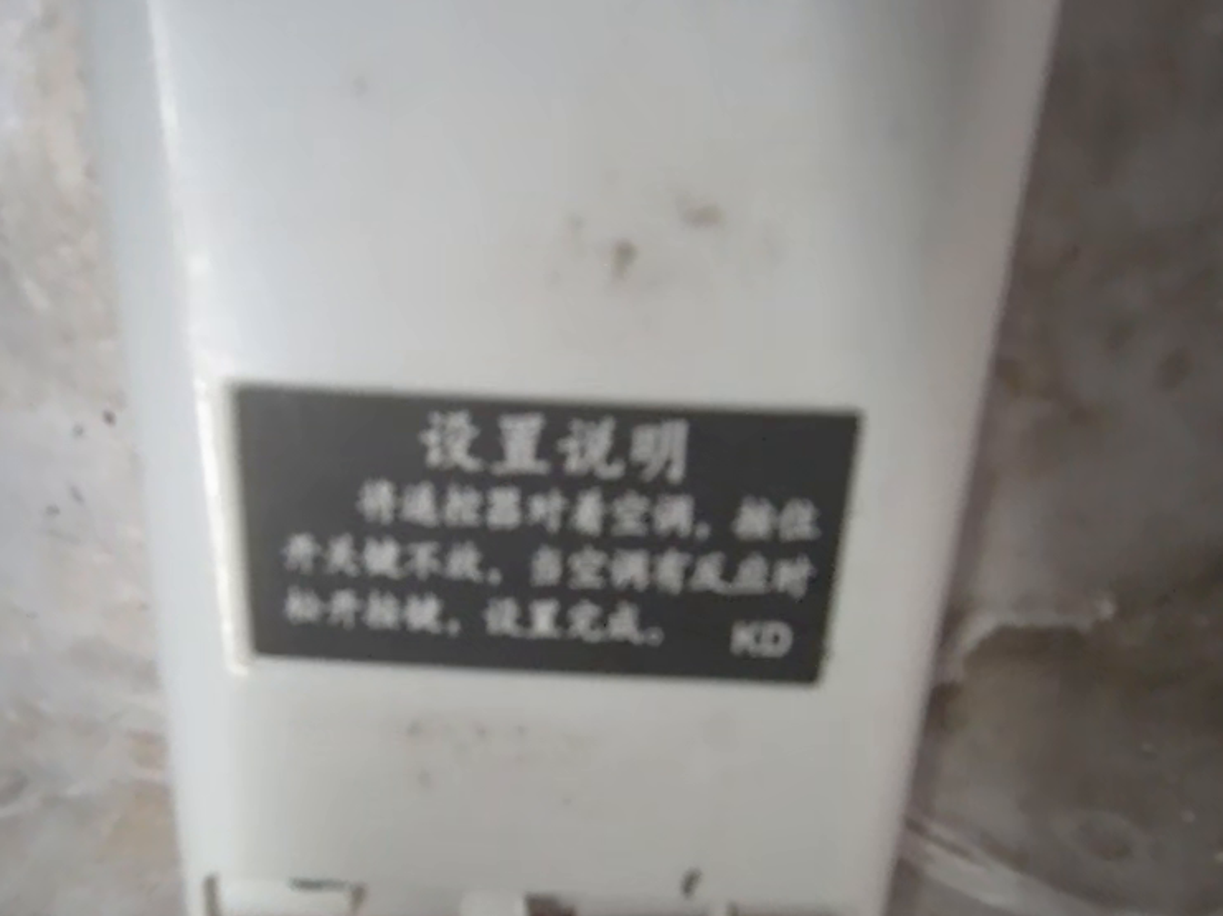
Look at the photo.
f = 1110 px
Prompt: Is the black label's width under 3 centimeters? True or false?
Response: True

Prompt: What does the black label measure lengthwise? Use centimeters. Reply in plain English.
Response: Roughly 3.6 centimeters at its longest.

